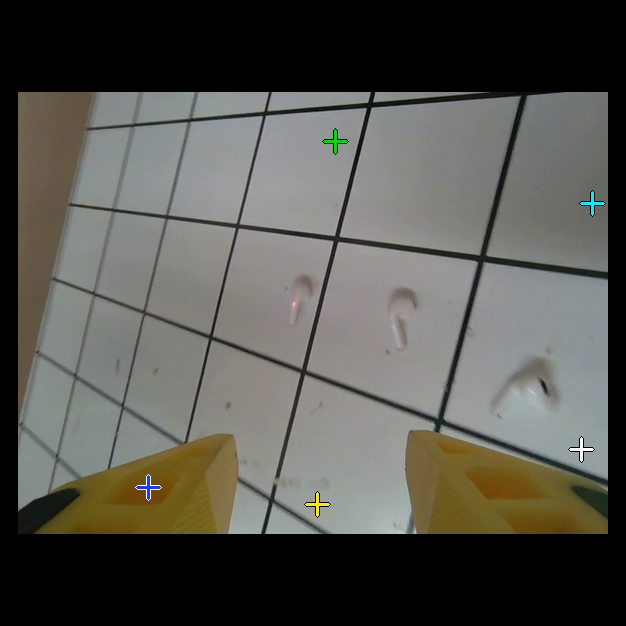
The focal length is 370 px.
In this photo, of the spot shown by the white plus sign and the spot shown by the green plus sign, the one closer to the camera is the spot shown by the white plus sign.
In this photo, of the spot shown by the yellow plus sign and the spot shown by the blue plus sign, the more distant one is the spot shown by the yellow plus sign.
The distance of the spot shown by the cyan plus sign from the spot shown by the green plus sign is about 7 inches.
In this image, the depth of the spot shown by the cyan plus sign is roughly 7 inches.
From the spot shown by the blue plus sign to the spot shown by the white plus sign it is 8 inches.
